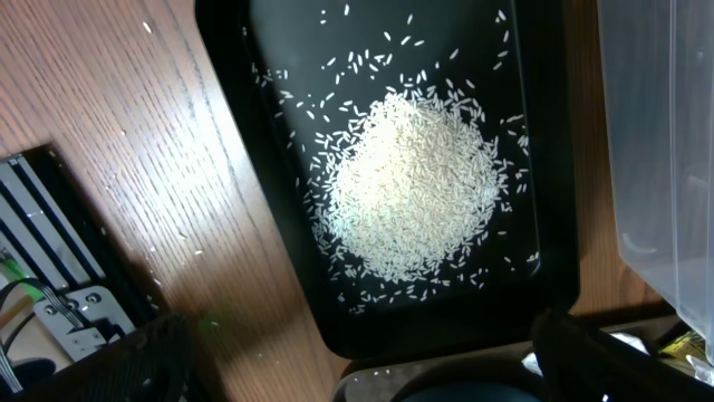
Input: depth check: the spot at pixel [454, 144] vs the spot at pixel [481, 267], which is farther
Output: The spot at pixel [481, 267]
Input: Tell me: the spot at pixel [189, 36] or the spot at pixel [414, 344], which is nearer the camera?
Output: The spot at pixel [189, 36]
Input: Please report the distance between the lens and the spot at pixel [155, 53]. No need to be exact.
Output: 234 mm
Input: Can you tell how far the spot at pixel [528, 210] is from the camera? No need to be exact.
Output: 269 mm
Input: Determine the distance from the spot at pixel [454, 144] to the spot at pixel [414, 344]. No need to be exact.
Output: 155 mm
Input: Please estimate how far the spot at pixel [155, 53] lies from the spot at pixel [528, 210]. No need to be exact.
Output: 281 mm
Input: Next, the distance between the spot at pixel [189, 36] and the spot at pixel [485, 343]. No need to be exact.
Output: 315 mm
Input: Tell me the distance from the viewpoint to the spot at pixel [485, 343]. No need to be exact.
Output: 297 mm
